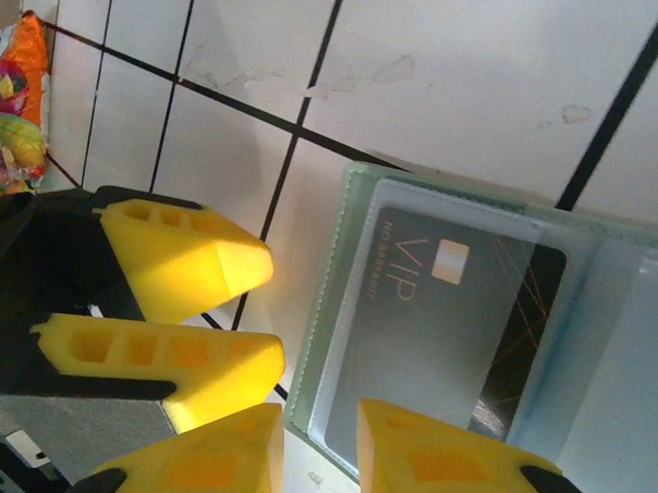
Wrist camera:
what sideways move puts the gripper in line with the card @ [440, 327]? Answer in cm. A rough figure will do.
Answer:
3 centimetres right
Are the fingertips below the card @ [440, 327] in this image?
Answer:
Yes
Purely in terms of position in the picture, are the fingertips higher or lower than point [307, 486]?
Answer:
Higher
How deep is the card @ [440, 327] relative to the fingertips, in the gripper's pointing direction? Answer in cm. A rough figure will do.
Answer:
Approx. 3 centimetres
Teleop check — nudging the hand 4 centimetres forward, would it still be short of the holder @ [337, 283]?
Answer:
Yes
